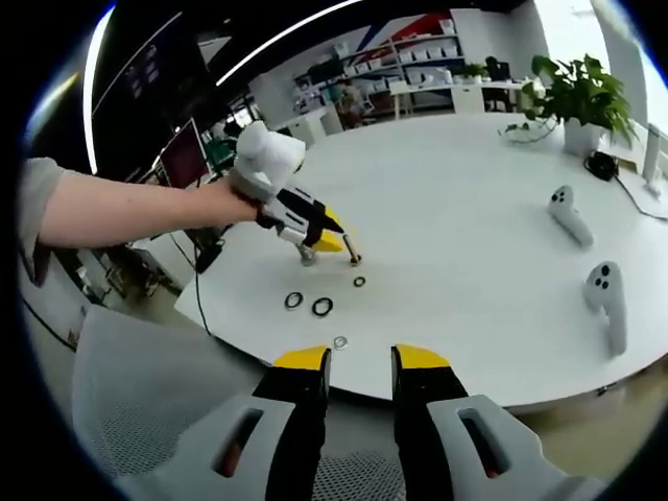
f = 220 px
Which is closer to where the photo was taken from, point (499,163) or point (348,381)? point (348,381)
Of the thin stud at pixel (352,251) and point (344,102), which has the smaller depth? the thin stud at pixel (352,251)
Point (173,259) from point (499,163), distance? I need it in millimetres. 2588 mm
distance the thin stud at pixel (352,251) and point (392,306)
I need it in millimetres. 110 mm
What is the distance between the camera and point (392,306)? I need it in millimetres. 288 mm
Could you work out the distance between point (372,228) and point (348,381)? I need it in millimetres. 281 mm
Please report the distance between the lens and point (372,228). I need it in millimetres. 423 mm
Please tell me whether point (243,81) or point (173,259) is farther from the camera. point (243,81)
